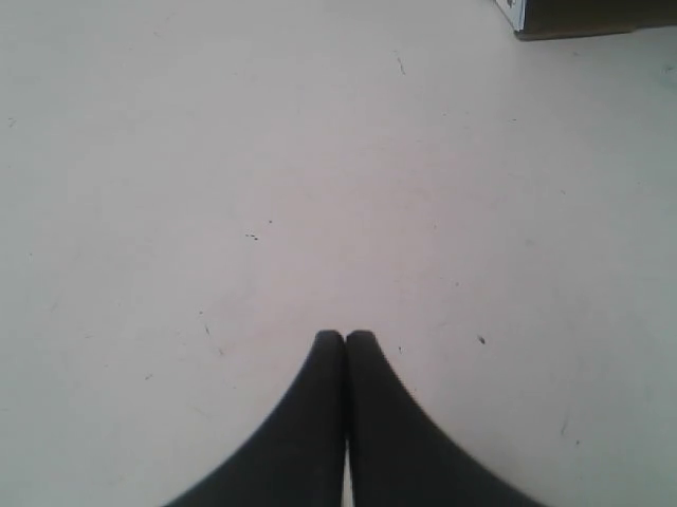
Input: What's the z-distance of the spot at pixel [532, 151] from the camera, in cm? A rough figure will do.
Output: 35
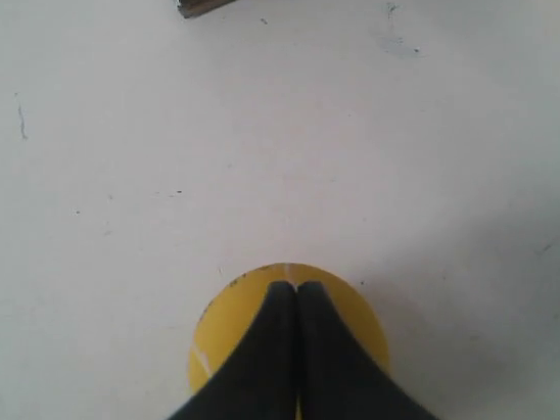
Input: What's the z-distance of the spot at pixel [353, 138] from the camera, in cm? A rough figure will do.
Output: 22
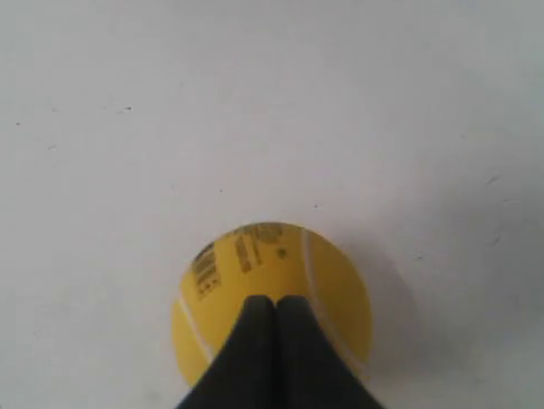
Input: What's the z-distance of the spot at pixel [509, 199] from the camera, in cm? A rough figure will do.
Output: 20
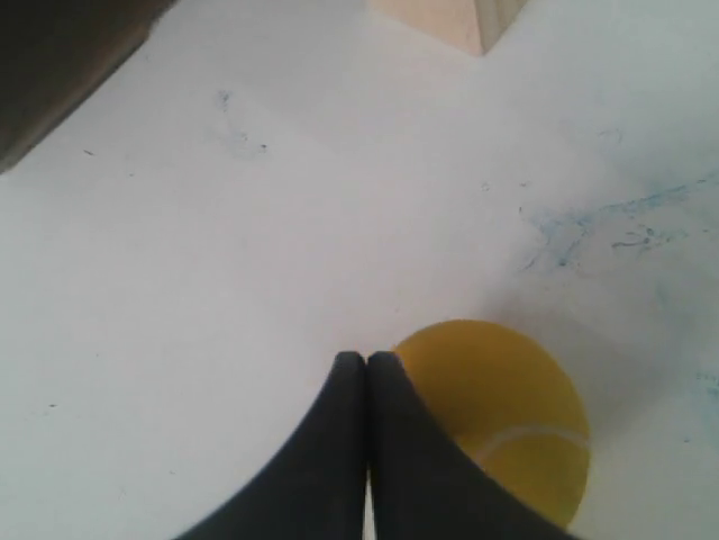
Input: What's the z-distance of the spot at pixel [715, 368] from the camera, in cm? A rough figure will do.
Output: 16
